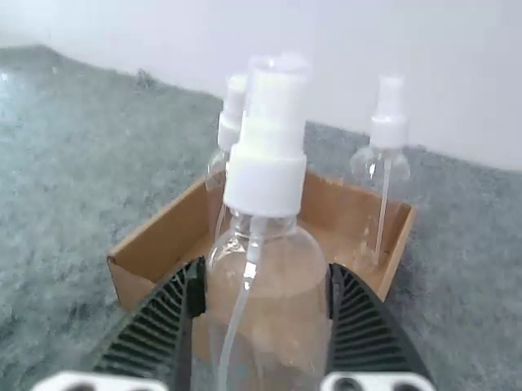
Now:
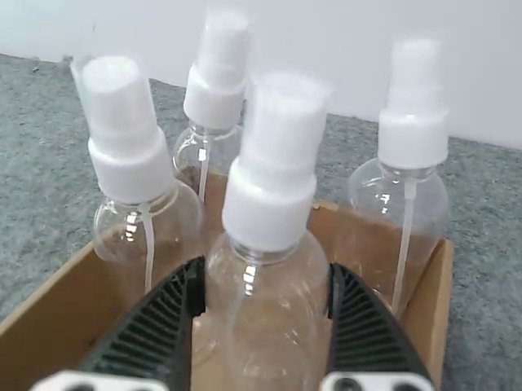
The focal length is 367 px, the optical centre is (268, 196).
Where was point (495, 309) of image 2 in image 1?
[449, 265]
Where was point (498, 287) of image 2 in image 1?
[454, 253]
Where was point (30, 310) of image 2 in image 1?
[151, 225]
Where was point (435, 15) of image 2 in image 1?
[427, 61]
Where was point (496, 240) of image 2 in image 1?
[458, 224]
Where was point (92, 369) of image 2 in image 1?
on the gripper
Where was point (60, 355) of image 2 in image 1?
[158, 263]
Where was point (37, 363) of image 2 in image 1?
[147, 263]
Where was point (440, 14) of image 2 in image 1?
[430, 61]
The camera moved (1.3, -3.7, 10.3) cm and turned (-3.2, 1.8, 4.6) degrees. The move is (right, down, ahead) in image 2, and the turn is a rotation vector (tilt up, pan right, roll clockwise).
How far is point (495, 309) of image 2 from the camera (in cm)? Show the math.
Same point in image 1: (449, 265)
Lens distortion: small
With the camera's turn undone = (449, 265) rotated by (3.2, -1.8, -4.6) degrees = (438, 229)
Shift in y = 229 - 309 = -80 px
Pixels from centre = 229 - 196 = 33 px
Depth = (focal length * move down - pixels from centre * move ahead) / shift = (367 * (-3.7) - 33 * 10.3) / (-80) = (-1357.9 - 339.9) / (-80) = -1697.8 / (-80) = 21.2 cm
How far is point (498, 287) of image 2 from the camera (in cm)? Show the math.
Same point in image 1: (454, 253)
Lens distortion: small
With the camera's turn undone = (454, 253) rotated by (3.2, -1.8, -4.6) degrees = (442, 217)
Shift in y = 217 - 287 = -70 px
Pixels from centre = 217 - 196 = 21 px
Depth = (focal length * move down - pixels from centre * move ahead) / shift = (367 * (-3.7) - 21 * 10.3) / (-70) = (-1357.9 - 216.3) / (-70) = -1574.2 / (-70) = 22.5 cm
